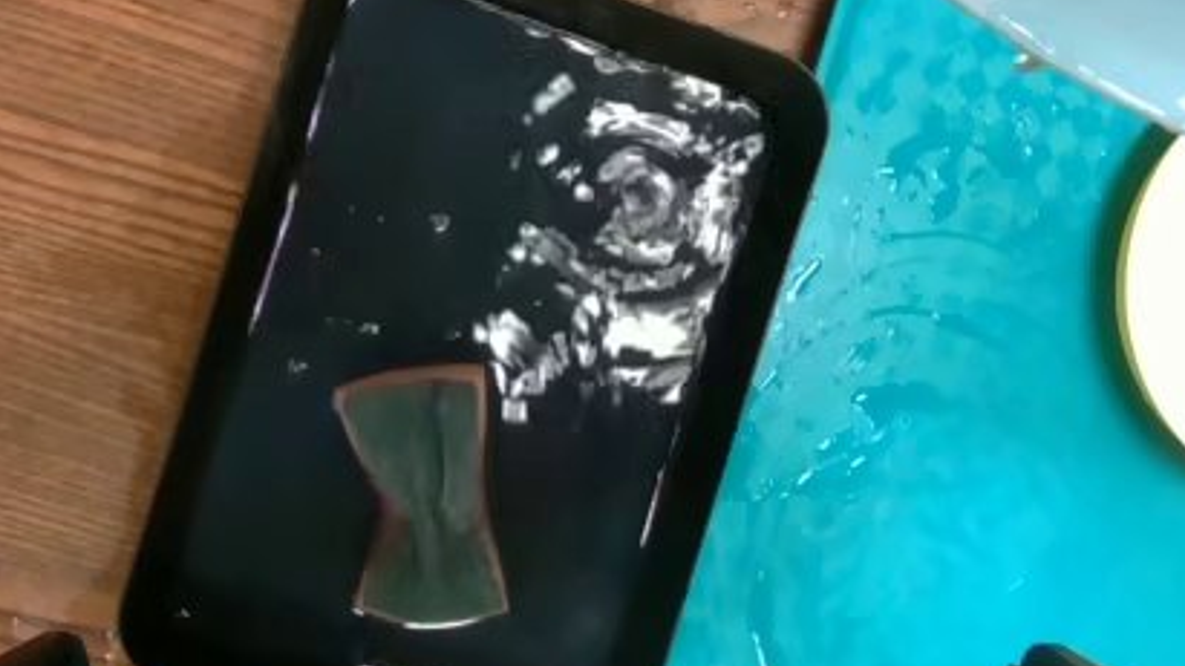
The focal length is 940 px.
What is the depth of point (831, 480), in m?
0.380
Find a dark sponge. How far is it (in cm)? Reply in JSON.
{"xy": [425, 500], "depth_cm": 33.3}
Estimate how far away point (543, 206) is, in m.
0.355
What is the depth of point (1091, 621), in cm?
39.9
